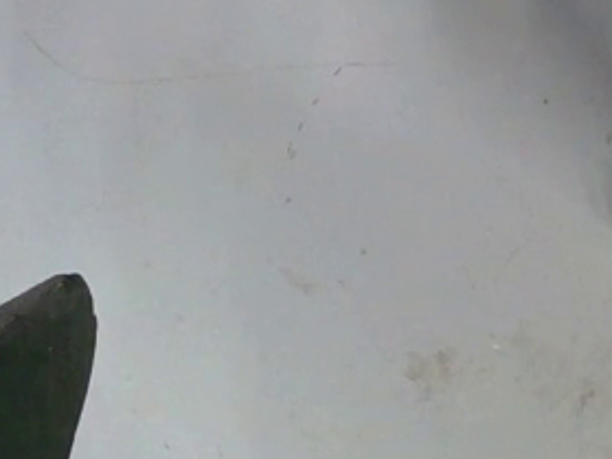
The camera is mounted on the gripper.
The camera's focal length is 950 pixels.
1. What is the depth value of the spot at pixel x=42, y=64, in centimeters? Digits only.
41
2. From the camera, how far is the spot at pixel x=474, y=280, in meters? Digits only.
0.40
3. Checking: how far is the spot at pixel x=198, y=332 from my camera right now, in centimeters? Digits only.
38
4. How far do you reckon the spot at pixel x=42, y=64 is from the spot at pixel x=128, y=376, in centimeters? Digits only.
14
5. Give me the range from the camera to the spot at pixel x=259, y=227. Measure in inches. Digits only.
16
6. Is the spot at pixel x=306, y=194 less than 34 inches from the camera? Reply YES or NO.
YES
